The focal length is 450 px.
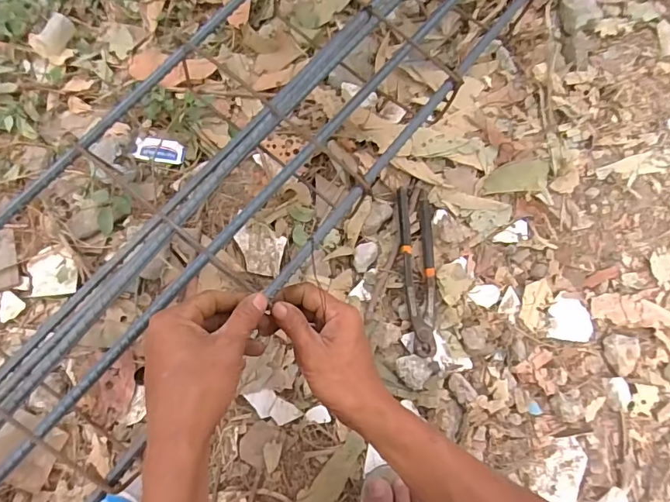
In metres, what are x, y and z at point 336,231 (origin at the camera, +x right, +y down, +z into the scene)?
(0.001, -0.026, 0.593)

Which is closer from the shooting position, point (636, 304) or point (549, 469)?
point (549, 469)

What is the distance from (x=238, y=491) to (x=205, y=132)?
43.7 centimetres

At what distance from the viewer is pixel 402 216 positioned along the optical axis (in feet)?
1.915

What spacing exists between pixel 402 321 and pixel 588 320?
0.242m

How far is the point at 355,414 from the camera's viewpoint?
370 millimetres

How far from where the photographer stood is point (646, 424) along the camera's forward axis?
56.6 cm

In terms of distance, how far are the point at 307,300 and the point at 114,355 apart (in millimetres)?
193

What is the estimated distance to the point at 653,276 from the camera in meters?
0.607

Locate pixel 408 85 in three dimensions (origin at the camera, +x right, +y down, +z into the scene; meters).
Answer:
(0.103, -0.233, 0.642)

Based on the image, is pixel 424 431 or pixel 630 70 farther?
pixel 630 70

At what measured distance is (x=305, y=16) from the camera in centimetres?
64.2

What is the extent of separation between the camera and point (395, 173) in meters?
0.607

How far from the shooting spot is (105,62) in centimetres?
59.9

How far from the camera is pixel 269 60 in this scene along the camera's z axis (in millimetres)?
625

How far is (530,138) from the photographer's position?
624 millimetres

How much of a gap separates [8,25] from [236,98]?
0.984 ft

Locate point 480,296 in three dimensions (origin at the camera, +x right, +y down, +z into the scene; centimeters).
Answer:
(18.6, 5.8, 58.9)

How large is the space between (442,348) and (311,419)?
18.1cm

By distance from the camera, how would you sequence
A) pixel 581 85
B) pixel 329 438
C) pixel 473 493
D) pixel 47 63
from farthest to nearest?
pixel 581 85
pixel 47 63
pixel 329 438
pixel 473 493

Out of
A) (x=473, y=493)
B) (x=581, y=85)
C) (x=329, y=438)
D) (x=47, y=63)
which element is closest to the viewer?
(x=473, y=493)

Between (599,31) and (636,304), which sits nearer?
(636,304)

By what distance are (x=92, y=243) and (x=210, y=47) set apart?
1.015 feet
